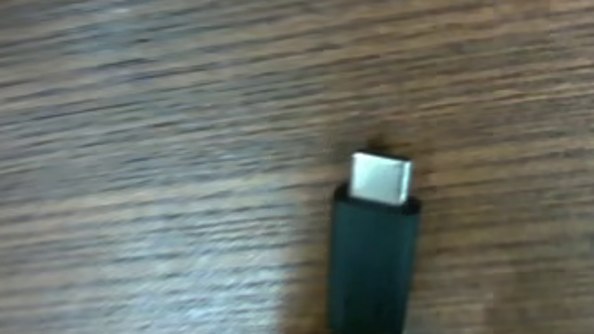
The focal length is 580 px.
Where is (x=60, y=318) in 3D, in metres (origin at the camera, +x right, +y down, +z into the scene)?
(-0.040, 0.026, 0.103)

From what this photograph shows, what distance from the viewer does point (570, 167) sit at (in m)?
0.074

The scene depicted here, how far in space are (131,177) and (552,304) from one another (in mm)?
66

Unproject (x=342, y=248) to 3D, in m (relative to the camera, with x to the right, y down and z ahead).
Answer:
(0.007, 0.012, 0.081)

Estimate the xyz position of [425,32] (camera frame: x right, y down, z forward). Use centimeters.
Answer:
(1.6, -1.7, 7.1)

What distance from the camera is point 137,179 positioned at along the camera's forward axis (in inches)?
3.48

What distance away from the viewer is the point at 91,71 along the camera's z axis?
0.271ft

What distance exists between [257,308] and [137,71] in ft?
0.134

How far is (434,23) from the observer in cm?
7.0

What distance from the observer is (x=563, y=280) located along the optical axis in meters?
0.081

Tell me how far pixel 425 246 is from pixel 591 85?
0.032 meters

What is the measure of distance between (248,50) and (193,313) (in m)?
0.046

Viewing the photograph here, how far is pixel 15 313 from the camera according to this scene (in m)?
0.105

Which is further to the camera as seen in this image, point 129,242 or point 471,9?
point 129,242

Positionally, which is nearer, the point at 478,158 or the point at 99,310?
the point at 478,158

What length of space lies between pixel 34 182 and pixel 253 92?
0.038 meters

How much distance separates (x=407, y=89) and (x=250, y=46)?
0.069 feet

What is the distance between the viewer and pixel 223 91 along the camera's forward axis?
80 mm

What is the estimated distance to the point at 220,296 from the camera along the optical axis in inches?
3.72

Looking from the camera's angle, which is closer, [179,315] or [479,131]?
[479,131]

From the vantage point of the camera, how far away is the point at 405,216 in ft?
0.252
